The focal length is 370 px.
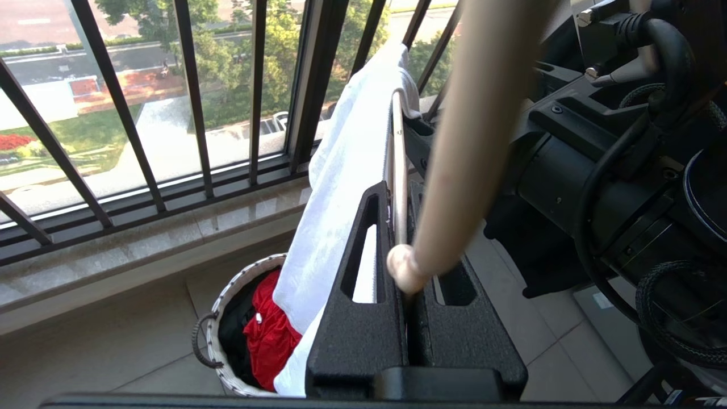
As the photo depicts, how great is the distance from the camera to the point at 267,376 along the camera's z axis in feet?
2.525

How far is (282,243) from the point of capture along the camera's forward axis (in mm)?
1113

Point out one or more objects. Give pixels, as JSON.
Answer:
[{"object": "basket", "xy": [216, 315]}, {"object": "red garment", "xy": [270, 335]}, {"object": "hanger", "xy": [398, 187]}, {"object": "blurred pale wooden bar", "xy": [471, 136]}, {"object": "white T-shirt", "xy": [335, 192]}]
